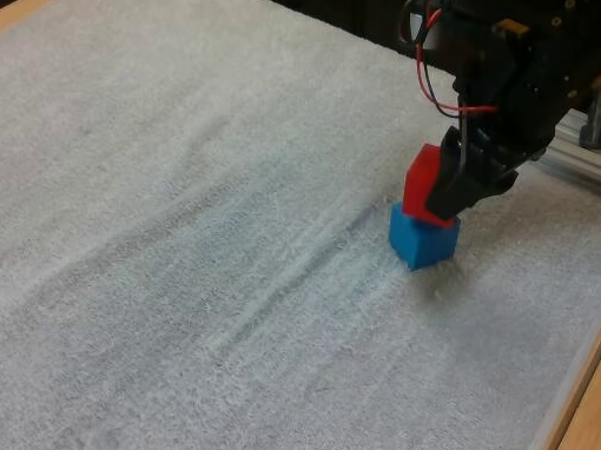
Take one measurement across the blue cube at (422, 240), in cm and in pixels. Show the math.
Actual span ≈ 5.4 cm
Edges: (390, 231), (454, 249)
Apparent span = √((454 - 390)² + (249 - 231)²) = 66 px
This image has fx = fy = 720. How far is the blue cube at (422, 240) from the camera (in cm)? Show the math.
Depth = focal length · actual span / apparent span = 720 · 5.4 / 66 = 58.9 cm
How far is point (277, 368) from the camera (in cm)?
51.4
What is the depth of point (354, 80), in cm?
75.7
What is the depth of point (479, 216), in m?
0.633
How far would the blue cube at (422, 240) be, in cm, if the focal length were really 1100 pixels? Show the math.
Depth = focal length · actual span / apparent span = 1100 · 5.4 / 66 = 90.0 cm
